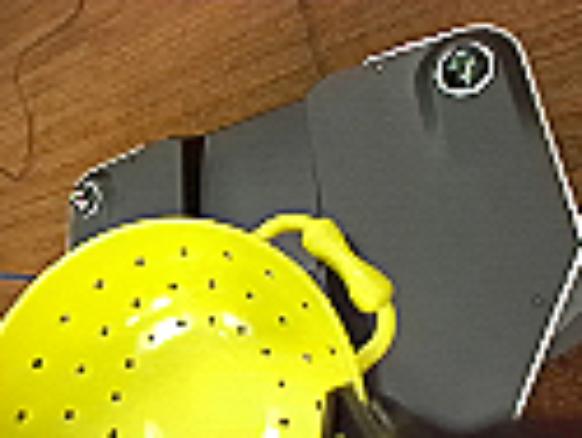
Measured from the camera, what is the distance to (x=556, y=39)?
1.862 feet

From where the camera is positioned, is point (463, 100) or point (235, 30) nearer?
point (463, 100)

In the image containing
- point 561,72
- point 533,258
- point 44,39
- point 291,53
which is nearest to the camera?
point 533,258

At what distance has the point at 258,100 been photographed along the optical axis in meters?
0.82

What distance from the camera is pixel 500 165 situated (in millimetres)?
390

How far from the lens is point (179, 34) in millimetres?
892

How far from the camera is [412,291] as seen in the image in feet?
1.32

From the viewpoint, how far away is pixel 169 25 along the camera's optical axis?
0.91 m

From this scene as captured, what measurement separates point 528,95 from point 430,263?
181mm

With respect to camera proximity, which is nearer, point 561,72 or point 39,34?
point 561,72

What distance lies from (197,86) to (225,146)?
314mm

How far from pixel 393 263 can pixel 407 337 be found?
7.1 centimetres

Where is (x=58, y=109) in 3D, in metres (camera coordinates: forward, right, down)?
(1.020, -0.564, -0.266)

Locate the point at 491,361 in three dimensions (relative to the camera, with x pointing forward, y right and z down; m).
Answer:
(0.357, 0.170, 0.121)

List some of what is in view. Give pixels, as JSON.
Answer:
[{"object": "yellow perforated bowl", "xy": [160, 342]}]

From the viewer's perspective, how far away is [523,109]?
39.1 centimetres

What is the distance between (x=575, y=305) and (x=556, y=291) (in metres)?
0.02

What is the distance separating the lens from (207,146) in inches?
25.10
